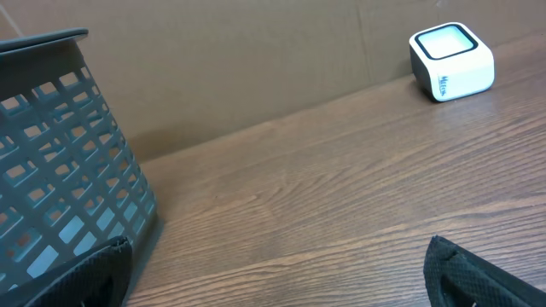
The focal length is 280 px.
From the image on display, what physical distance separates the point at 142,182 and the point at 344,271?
29.3 cm

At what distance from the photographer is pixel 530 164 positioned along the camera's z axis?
292mm

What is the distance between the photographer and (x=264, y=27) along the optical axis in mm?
546

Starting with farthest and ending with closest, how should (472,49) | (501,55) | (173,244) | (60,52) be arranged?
1. (501,55)
2. (472,49)
3. (173,244)
4. (60,52)

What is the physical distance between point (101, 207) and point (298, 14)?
1.529 feet

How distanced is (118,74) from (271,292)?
56.2 cm

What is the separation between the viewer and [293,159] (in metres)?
0.459

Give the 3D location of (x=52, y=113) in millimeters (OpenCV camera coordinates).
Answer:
(-215, -39, 265)

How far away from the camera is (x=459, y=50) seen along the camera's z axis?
430 millimetres

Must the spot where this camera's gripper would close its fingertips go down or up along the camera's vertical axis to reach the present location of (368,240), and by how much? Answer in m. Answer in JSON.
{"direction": "down", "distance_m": 0.054}

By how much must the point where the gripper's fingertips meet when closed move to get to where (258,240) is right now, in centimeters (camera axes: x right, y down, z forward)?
(-1.9, 7.0, 24.1)

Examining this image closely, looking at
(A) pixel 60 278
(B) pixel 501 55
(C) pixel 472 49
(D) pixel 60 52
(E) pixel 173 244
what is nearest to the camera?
(A) pixel 60 278

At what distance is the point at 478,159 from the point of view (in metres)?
0.322

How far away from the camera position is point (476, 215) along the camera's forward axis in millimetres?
264

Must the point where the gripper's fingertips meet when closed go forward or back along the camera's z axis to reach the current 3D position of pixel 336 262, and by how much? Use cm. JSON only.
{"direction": "forward", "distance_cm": 17.9}

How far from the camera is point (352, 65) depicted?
57.9 cm

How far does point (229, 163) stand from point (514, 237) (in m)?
0.414

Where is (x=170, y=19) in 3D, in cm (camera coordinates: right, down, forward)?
(-20.6, -26.6, 54.1)

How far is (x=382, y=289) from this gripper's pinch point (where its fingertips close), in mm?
190

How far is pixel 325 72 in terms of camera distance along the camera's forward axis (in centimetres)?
58.7

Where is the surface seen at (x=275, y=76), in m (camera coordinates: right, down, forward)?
(0.001, -0.167, 0.594)

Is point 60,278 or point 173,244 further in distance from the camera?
point 173,244

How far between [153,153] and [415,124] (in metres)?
0.586

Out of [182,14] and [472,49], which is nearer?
[472,49]

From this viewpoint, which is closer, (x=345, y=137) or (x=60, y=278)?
(x=60, y=278)

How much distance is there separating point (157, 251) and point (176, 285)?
0.081m

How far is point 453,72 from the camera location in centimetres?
42.3
